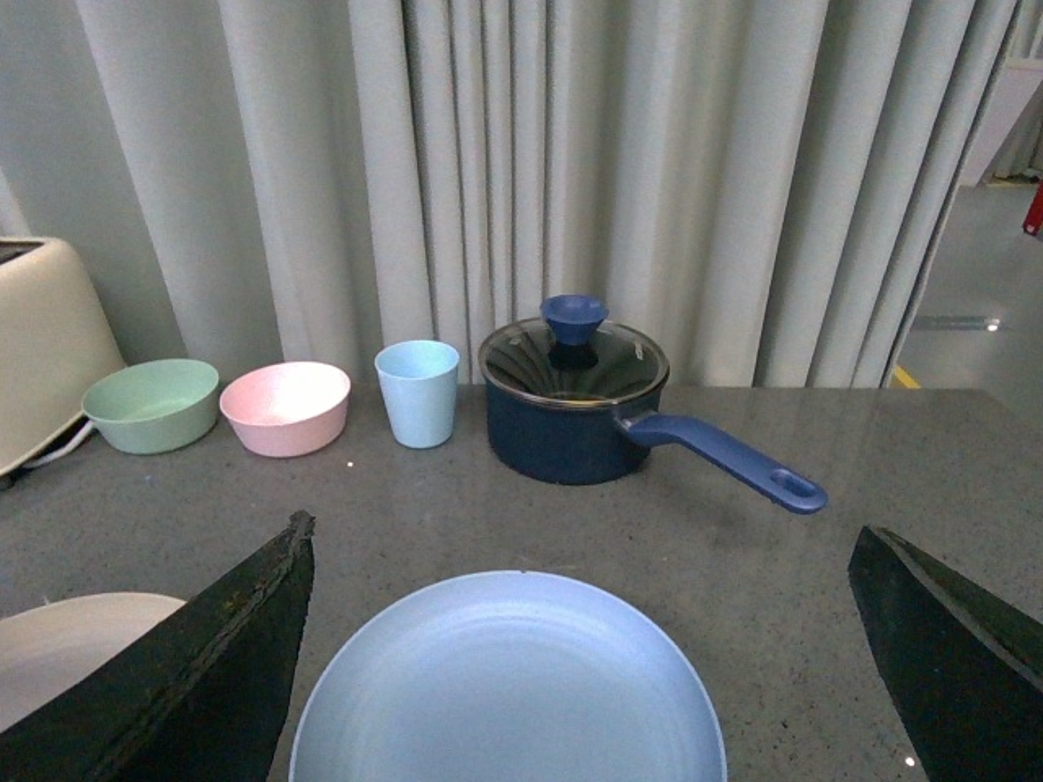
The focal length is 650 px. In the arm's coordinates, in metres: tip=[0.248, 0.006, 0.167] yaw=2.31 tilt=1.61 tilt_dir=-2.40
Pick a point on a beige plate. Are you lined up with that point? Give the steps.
Beige plate: pixel (56, 644)
Where the gripper would land if lowered vertically: below the image
Offset right in the image ≈ -0.303 m
Offset up in the image ≈ 0.202 m
Image right, in the arm's axes = (cos(yaw), sin(yaw)) = (cos(2.31), sin(2.31)) = (-0.674, 0.739)
Image up, in the arm's axes = (-sin(yaw), cos(yaw)) = (-0.739, -0.674)
Move = offset right · image right + offset up · image up = -0.303 · (-0.674, 0.739) + 0.202 · (-0.739, -0.674) = (0.055, -0.360) m
New position = tip + move = (0.248, 0.006) + (0.055, -0.360) = (0.303, -0.354) m
Length of the move = √(0.055² + (-0.360)²) = 0.364 m
Lined up (within 0.02 m)? 0.364 ≥ 0.02, so no
